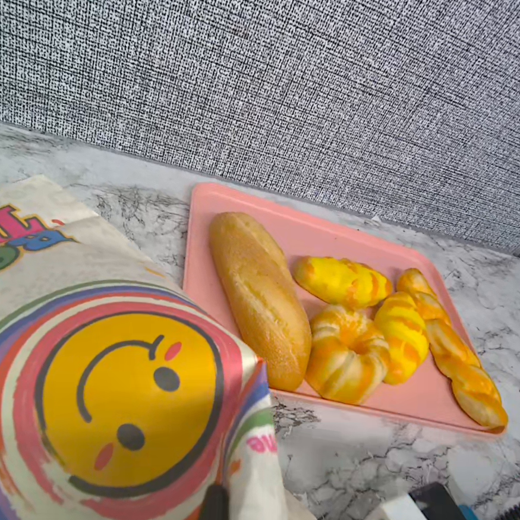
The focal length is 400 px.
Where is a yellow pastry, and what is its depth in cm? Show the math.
Location: (347, 366)
Edges: (344, 401), (353, 310)
Size in pixels = sqrt((353 - 344)**2 + (401 - 310)**2) = 91 px
Actual size ~ 8.5 cm
Distance = focal length * actual size / size in pixels = 400 * 8.5 / 91 = 37.4 cm
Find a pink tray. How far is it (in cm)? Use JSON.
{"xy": [419, 401], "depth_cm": 42.7}
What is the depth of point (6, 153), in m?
0.431
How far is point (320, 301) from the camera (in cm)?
46.7
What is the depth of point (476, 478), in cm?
39.5
